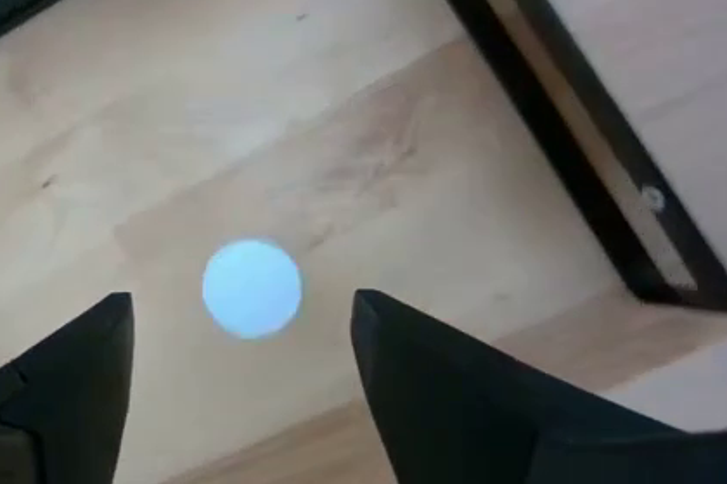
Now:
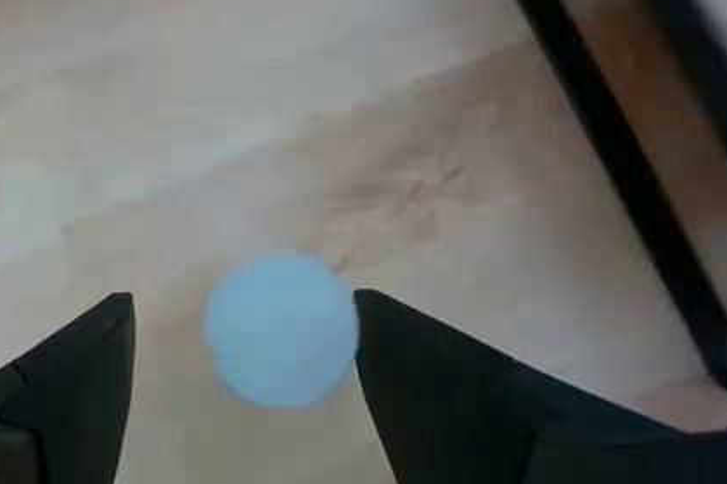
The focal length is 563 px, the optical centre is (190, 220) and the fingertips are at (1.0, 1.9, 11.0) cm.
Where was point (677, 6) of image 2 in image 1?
[541, 17]
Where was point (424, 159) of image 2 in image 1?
[383, 145]
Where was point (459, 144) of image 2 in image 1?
[410, 129]
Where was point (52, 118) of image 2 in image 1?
[99, 147]
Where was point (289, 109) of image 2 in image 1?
[274, 116]
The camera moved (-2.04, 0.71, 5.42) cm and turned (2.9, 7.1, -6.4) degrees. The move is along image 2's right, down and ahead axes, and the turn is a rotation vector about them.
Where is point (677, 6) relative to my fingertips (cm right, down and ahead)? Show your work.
Match in image 1: (541, 17)
Lens distortion: small
Without the rotation = (541, 17) rotated by (-2.9, -7.1, 6.4) degrees = (463, 94)
Shift in x = 463 − 677 = -214 px
Pixels from centre = 463 − 190 = 273 px
Depth = (focal length × move right − pixels from centre × move ahead) / shift = (563 × (-2.04) − 273 × 5.42) / (-214) = (-1148.52 − 1479.66) / (-214) = -2628.18 / (-214) = 12.3 cm
Right of the camera ≈ 10.8 cm
Down from the camera ≈ -4.8 cm
From the fingertips = (right, down, depth) − fingertips = (10.8, -4.8, 12.3) − (1.0, 1.9, 11.0) = (9.8, -6.7, 1.3) cm
Between the fingers? no
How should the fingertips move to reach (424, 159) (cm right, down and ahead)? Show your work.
Match in image 1: (383, 145)
Lens distortion: small
Without the rotation = (383, 145) rotated by (-2.9, -7.1, 6.4) degrees = (313, 193)
Shift in x = 313 − 424 = -111 px
Pixels from centre = 313 − 190 = 123 px
Depth = (focal length × move right − pixels from centre × move ahead) / shift = (563 × (-2.04) − 123 × 5.42) / (-111) = (-1148.52 − 666.66) / (-111) = -1815.18 / (-111) = 16.4 cm
Right of the camera = (x − centre x) × depth / focal length = (424 − 190) × 16.4 / 563 = 6.8 cm
Down from the camera = (y − centre y) × depth / focal length = (159 − 220) × 16.4 / 563 = -1.8 cm
From the fingertips = (right, down, depth) − fingertips = (6.8, -1.8, 16.4) − (1.0, 1.9, 11.0) = (5.8, -3.7, 5.4) cm
Between the fingers? no
